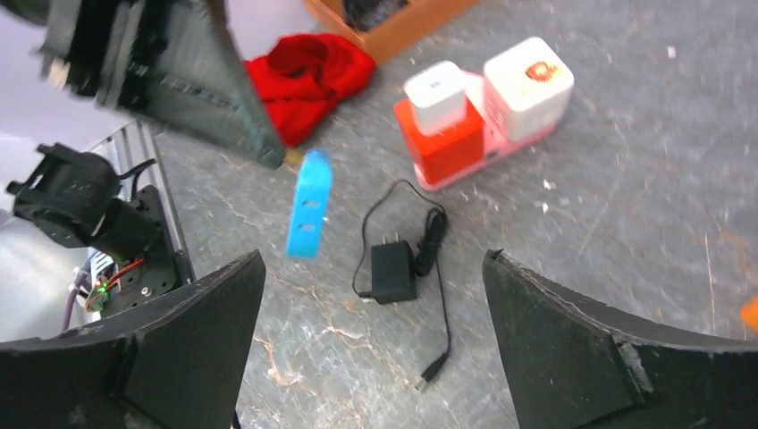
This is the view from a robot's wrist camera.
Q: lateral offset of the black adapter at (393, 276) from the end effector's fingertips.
1.6 centimetres to the right
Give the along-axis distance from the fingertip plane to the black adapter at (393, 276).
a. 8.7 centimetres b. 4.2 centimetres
a
